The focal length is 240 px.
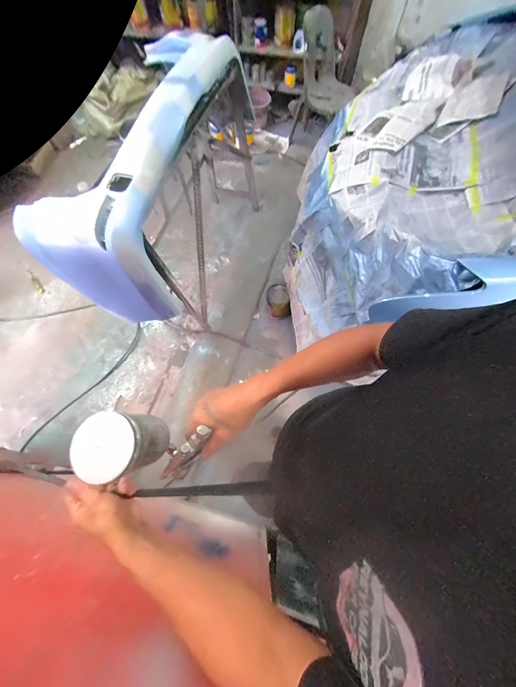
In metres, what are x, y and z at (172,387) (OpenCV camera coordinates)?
(-0.553, 0.285, 1.556)

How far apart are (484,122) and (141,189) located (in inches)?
46.49

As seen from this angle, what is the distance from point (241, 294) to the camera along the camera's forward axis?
1807 millimetres

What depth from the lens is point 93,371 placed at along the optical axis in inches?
60.51

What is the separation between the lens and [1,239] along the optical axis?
1.848 m

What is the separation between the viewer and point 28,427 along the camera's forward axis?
135.9cm

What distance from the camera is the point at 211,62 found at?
3.456 ft

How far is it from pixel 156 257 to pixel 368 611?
1.091 meters

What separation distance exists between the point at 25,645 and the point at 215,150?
6.535ft

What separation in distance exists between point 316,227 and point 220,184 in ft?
4.687

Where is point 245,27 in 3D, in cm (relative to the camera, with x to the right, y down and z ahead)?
(-8.6, -222.0, 168.5)

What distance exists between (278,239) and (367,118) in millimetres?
897

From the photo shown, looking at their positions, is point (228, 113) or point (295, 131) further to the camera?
point (295, 131)

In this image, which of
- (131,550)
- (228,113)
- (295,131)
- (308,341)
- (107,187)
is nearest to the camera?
(131,550)

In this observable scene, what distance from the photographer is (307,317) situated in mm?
1215

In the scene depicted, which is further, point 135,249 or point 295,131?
point 295,131

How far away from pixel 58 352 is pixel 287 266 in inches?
61.04

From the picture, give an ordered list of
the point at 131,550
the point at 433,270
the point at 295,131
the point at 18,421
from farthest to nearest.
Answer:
the point at 295,131, the point at 18,421, the point at 433,270, the point at 131,550

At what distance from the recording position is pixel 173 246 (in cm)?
182.6

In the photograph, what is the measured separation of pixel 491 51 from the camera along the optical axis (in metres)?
0.860

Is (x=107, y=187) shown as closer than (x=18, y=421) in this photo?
Yes

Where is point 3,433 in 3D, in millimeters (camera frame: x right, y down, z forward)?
(-1392, 495, 1314)

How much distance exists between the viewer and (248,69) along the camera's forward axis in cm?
188.4
